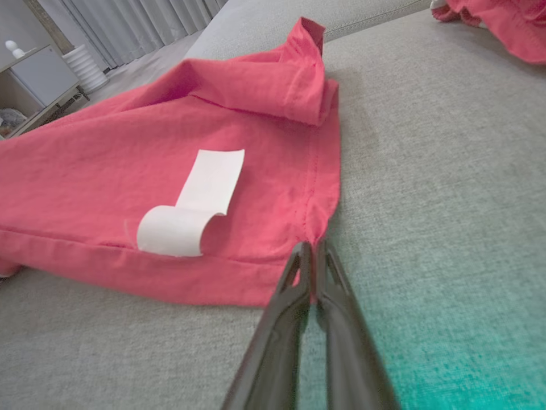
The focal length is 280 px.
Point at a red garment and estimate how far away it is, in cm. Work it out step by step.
Location: (53, 189)
Endpoints: (9, 259), (339, 141)
Span in the image = √((339 - 9)² + (259 - 141)²) = 350 px
True span ≈ 18.1 cm
Distance from the camera = focal length × true span / span in the image = 280 × 18.1 / 350 = 14.5 cm
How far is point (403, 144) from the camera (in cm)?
13.9
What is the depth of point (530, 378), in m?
0.075
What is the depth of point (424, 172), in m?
0.125
